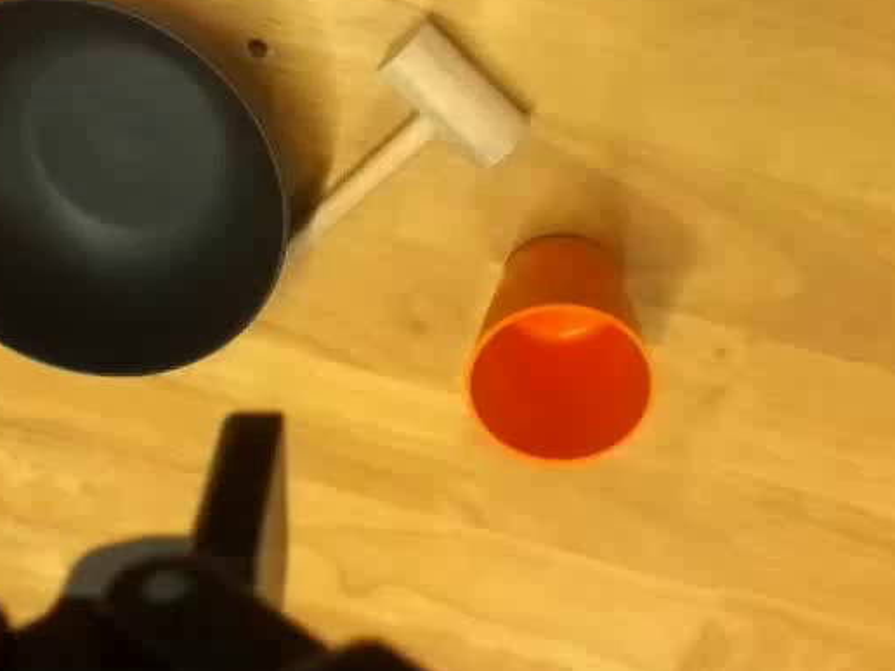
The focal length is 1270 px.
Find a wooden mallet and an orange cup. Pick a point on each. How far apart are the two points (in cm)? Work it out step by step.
Wooden mallet: at (465, 110), depth ≈ 51.9 cm
Orange cup: at (557, 378), depth ≈ 55.9 cm
Offset in the image plane ≈ 11.9 cm
Depth offset = 55.9 − 51.9 = 4.0 cm
Straight-line distance = √(offset in the image plane² + depth offset²) = √(11.9² + 4.0²) = 12.6 cm
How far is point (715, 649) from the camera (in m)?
0.69
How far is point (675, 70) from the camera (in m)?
0.53
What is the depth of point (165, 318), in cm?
59.1
